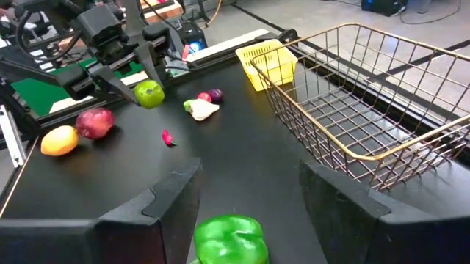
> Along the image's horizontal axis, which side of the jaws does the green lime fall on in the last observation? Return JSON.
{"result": "left"}
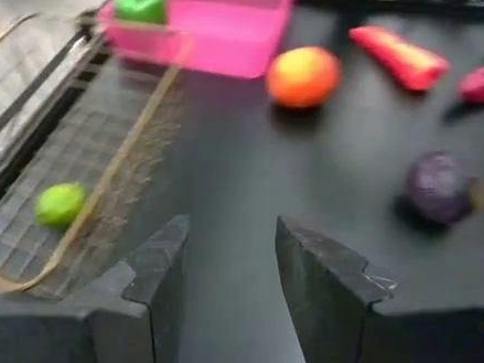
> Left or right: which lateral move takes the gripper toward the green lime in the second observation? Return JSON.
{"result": "left"}
